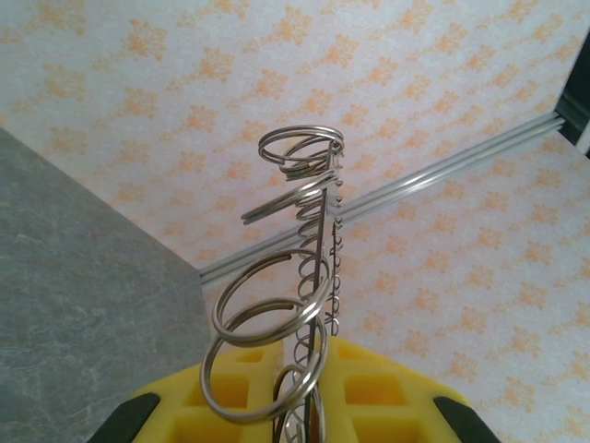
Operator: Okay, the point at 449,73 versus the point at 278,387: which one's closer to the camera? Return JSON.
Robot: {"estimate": "point at 278,387"}
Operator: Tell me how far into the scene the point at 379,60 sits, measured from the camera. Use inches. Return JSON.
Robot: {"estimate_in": 23.7}
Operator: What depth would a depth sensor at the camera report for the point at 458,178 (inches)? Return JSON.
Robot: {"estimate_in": 34.6}
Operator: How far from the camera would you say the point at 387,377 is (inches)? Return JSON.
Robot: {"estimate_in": 2.8}
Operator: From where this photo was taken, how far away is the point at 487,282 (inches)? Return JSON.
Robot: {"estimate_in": 29.5}
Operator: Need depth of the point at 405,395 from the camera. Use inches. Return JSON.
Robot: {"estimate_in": 2.5}
